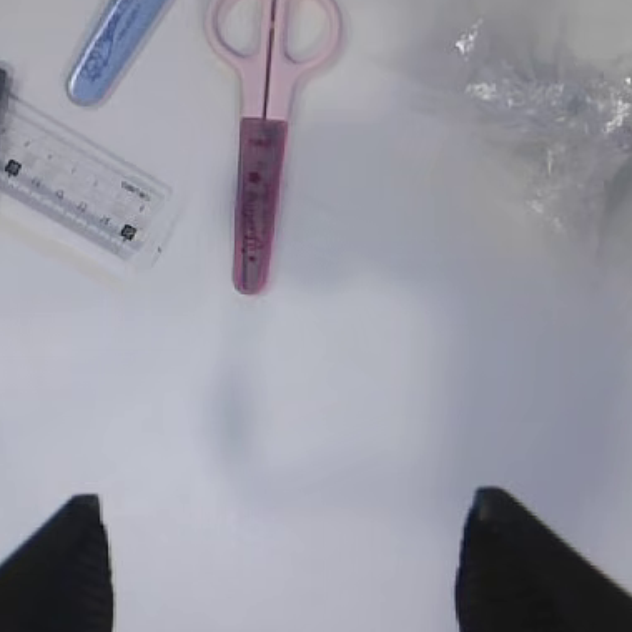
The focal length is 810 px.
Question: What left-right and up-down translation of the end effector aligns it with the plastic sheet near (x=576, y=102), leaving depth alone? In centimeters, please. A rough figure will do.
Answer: 12 cm right, then 3 cm up

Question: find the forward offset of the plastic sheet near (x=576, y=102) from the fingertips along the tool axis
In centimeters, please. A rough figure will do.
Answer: Roughly 23 cm

